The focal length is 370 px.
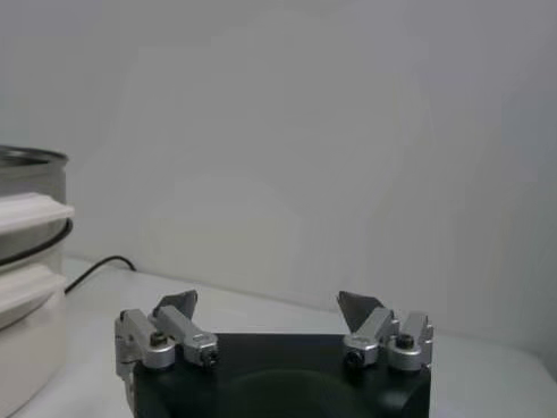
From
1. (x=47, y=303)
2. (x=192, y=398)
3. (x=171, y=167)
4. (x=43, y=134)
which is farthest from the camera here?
(x=43, y=134)

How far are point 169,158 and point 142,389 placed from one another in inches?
20.14

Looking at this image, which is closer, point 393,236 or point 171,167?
point 393,236

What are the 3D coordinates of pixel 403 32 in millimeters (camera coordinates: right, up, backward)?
(156, 222, -479)

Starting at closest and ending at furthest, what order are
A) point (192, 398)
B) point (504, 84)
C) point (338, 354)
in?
point (192, 398)
point (338, 354)
point (504, 84)

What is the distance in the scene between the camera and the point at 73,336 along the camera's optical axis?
0.433 metres

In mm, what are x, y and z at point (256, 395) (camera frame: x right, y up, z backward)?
(-8, -64, -126)

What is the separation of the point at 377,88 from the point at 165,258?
0.427 metres

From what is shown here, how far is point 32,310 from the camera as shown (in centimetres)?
30.5

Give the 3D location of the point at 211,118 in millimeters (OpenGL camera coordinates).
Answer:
(-105, 140, -571)

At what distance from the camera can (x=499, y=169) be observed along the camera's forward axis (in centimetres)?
48.0

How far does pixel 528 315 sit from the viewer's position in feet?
1.656

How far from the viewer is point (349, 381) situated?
5.46 inches

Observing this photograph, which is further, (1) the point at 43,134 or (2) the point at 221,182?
(1) the point at 43,134

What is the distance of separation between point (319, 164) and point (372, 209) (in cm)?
9.7

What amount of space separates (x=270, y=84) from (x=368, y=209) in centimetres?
22.6

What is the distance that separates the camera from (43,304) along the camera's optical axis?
322mm

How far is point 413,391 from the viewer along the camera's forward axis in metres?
0.136

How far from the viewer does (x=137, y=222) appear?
24.90 inches

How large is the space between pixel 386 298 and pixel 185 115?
0.411 metres

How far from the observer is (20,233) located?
27.5cm

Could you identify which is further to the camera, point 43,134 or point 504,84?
point 43,134

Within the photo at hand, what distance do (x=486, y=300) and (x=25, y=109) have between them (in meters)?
0.824
